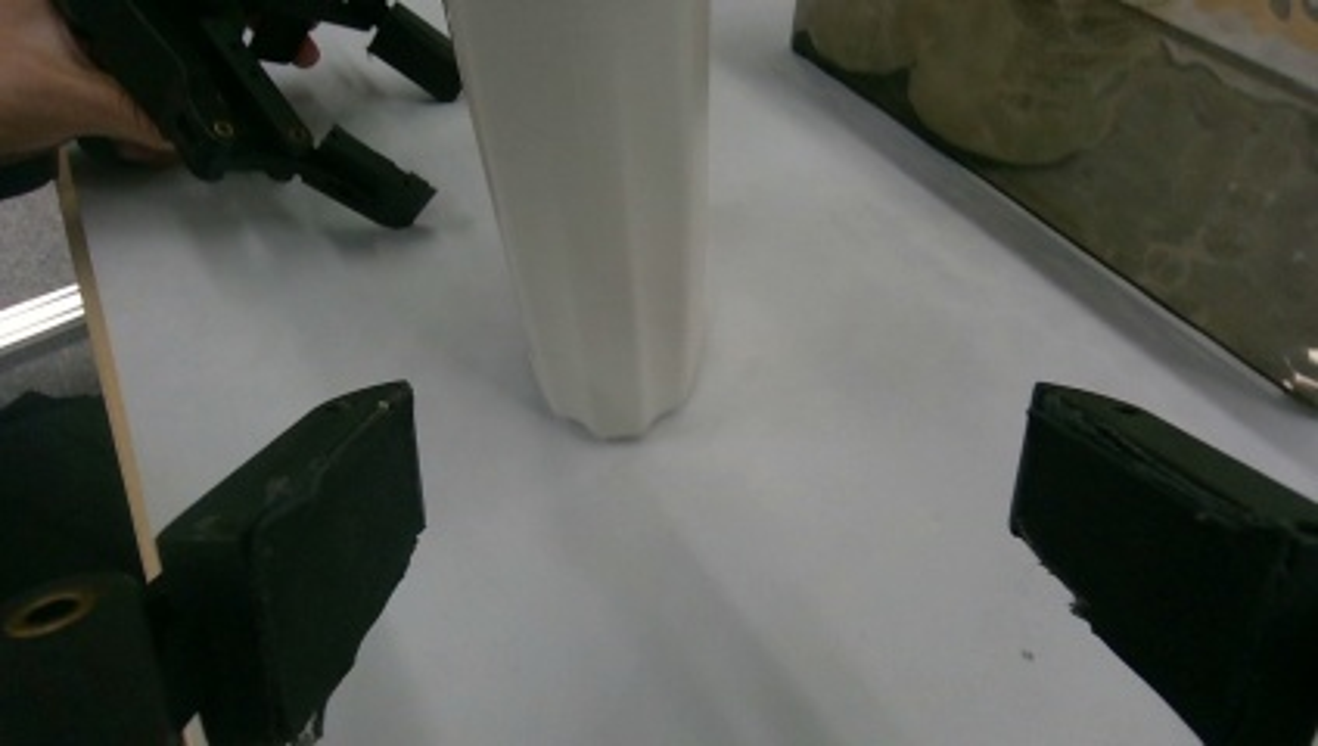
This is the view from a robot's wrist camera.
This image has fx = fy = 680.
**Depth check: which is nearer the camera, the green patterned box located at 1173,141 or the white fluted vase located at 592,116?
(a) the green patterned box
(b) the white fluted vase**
(b)

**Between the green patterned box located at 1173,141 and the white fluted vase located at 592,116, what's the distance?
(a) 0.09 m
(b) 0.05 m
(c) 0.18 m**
(c)

